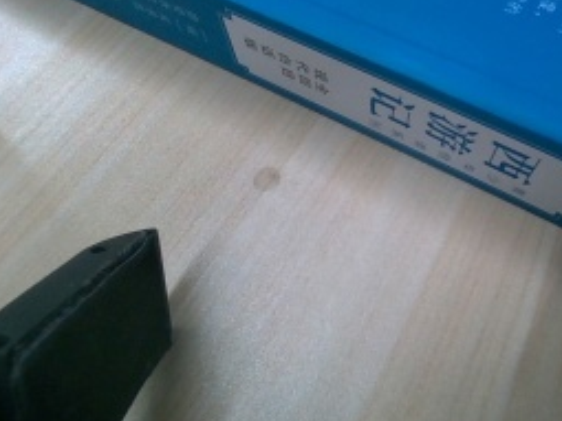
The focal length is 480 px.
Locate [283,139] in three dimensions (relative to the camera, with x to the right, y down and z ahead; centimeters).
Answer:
(0.1, -1.8, 12.0)

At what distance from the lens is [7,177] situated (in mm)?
126

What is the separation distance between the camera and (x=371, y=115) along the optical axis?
109 millimetres

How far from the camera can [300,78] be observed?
11.4cm

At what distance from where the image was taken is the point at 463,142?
0.096 m

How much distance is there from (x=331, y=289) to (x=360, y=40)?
5.2 centimetres

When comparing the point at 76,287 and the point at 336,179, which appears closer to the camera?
the point at 76,287

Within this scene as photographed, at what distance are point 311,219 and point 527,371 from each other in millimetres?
56

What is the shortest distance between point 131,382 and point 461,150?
77 mm

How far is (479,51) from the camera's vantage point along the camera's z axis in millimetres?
89

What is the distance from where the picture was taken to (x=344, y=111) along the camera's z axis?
114 mm

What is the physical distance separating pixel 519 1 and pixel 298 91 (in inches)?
2.11

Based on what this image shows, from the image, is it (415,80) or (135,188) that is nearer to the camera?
(415,80)

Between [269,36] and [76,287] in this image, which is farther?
[269,36]

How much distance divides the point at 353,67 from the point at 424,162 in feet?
0.097

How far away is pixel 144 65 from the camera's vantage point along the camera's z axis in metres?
0.137

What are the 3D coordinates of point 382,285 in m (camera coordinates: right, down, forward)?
(0.022, 0.016, 0.100)

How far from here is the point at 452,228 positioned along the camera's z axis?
0.104 metres

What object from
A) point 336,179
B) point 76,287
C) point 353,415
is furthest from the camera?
point 336,179

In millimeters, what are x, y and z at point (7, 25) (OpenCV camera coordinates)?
(-78, -53, 151)

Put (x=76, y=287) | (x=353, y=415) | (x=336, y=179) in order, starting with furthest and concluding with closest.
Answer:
(x=336, y=179), (x=353, y=415), (x=76, y=287)

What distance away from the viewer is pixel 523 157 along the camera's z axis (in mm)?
89
